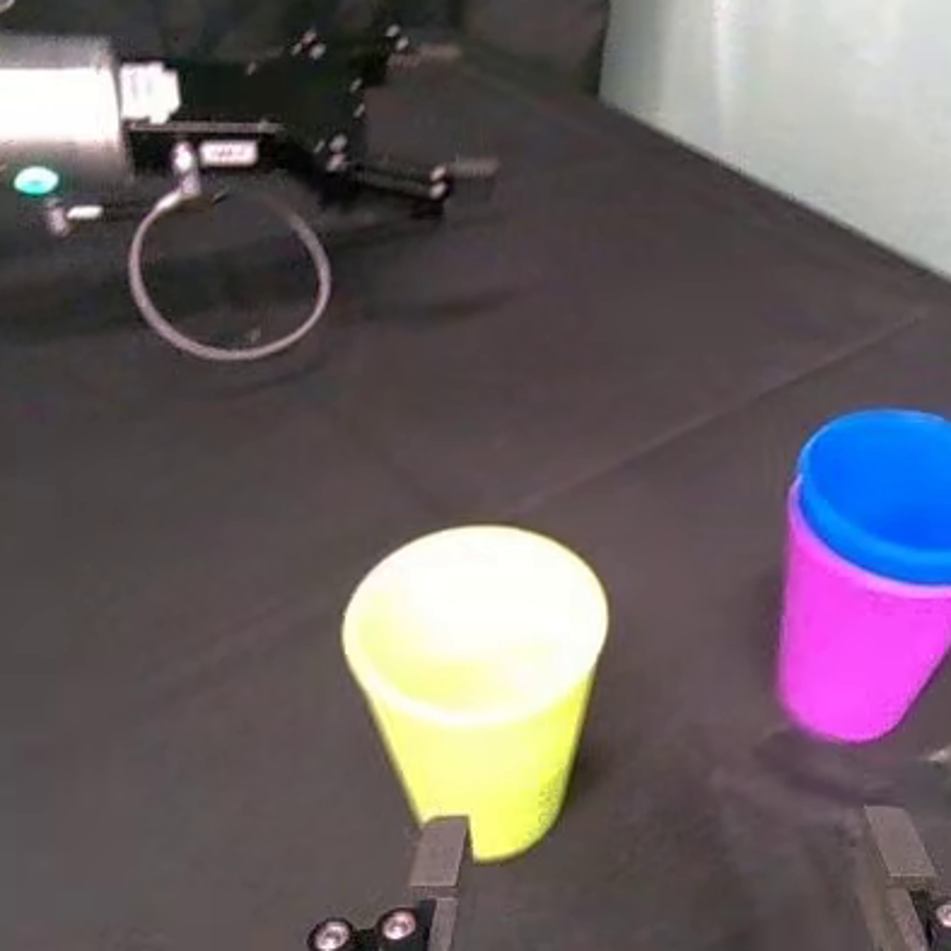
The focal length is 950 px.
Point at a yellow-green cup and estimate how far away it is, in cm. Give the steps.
Position in the image: (476, 628)
Endpoints: (425, 819), (500, 527)
Size in pixels = √((500 − 425)² + (819 − 527)²) = 301 px
Physical size ≈ 8.5 cm
Depth = focal length × physical size / size in pixels = 950 × 8.5 / 301 = 26.8 cm
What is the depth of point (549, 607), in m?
0.258
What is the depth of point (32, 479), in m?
0.387
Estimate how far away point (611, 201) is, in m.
0.606
